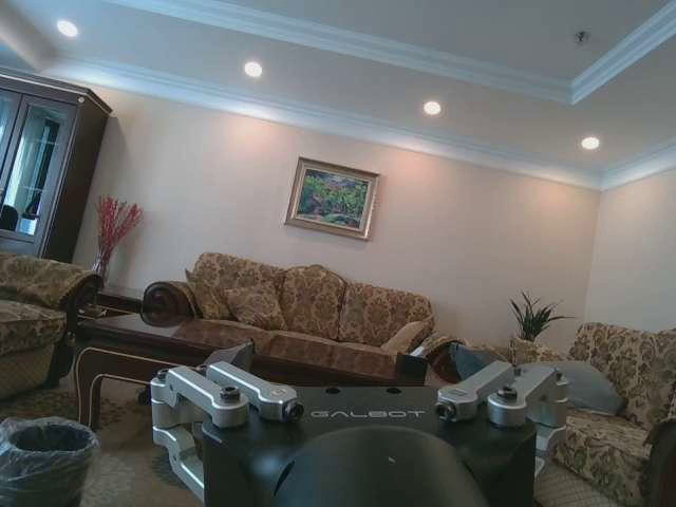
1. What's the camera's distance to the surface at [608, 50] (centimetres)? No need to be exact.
Somewhere near 249 centimetres.
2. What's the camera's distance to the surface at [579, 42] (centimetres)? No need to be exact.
Somewhere near 247 centimetres.
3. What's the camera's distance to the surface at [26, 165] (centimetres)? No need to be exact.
Somewhere near 322 centimetres.
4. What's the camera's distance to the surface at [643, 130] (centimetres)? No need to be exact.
Somewhere near 309 centimetres.
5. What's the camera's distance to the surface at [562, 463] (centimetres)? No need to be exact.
Somewhere near 166 centimetres.
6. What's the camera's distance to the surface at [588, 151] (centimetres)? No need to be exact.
Somewhere near 358 centimetres.
